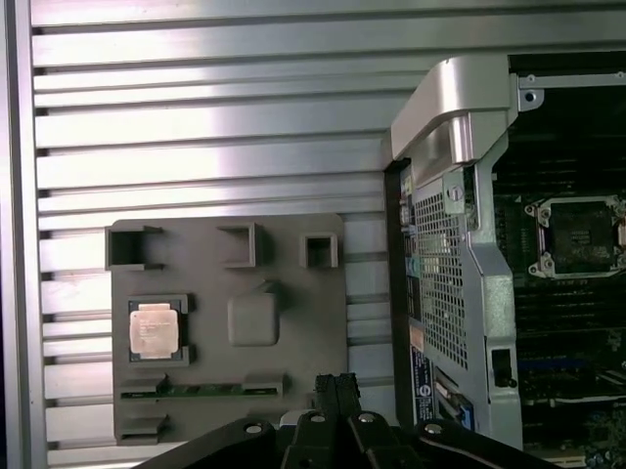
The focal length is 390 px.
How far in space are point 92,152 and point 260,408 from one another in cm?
29.2

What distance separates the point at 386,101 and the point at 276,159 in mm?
122

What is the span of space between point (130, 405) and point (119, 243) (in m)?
0.151

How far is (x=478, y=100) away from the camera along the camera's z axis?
0.206m

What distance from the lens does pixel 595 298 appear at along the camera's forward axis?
1.160 ft

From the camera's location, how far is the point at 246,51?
376 millimetres

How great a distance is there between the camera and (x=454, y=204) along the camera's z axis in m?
0.220

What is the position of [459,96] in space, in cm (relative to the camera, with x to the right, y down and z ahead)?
(8.0, -7.8, 20.8)

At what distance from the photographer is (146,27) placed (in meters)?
0.375

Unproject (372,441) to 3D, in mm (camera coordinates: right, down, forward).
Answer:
(16, 52, 99)

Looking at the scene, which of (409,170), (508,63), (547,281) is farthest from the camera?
(547,281)

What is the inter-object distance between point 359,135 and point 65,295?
32.1 centimetres

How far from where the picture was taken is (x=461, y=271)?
9.12 inches

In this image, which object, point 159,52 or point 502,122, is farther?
point 159,52

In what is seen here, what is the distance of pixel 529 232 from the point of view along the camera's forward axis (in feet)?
1.169

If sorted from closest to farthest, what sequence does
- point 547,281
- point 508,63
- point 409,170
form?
point 508,63 → point 409,170 → point 547,281

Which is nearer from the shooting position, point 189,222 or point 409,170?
point 409,170

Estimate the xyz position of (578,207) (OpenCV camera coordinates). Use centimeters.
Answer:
(24.7, -3.0, 35.6)

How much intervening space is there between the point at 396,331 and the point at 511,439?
0.515 ft

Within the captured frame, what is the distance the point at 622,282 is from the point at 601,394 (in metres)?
0.126

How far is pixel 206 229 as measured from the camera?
14.33 inches

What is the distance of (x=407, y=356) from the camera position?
1.160 feet

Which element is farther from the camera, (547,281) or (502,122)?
(547,281)
